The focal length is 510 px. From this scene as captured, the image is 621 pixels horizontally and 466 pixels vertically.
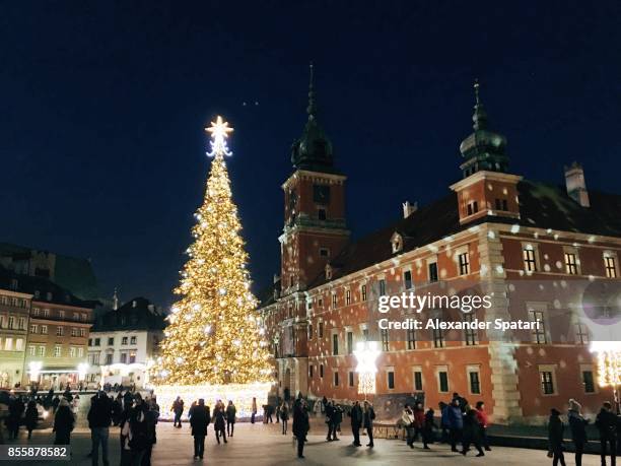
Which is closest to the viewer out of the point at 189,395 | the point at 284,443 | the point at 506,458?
the point at 506,458

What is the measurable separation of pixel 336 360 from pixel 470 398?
16928 mm

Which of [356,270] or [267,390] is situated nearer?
[267,390]

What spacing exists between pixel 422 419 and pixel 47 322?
61226 mm

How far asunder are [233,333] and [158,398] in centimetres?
535

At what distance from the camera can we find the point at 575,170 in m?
33.4

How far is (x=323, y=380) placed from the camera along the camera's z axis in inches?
1757

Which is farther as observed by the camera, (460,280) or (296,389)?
(296,389)

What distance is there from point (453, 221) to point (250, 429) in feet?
56.9

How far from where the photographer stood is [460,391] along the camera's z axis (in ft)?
90.2

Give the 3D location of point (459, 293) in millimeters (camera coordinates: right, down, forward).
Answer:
(8366, 3426, 28516)

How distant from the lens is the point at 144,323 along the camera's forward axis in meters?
79.1

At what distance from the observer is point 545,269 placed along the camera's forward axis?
27.7 m

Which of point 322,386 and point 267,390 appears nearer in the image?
point 267,390

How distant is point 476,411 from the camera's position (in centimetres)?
1708

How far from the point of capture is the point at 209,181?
26.4m

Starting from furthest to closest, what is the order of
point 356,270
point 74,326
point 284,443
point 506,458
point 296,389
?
point 74,326 → point 296,389 → point 356,270 → point 284,443 → point 506,458

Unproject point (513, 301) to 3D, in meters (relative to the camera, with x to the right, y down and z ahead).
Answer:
(10.64, 3.56, 26.50)

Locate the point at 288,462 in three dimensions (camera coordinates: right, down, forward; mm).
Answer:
(-582, 6113, 13508)

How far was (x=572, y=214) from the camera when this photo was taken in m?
30.8

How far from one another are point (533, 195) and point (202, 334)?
70.2ft

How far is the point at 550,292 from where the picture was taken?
2745 centimetres

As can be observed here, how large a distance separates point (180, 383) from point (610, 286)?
79.6 feet
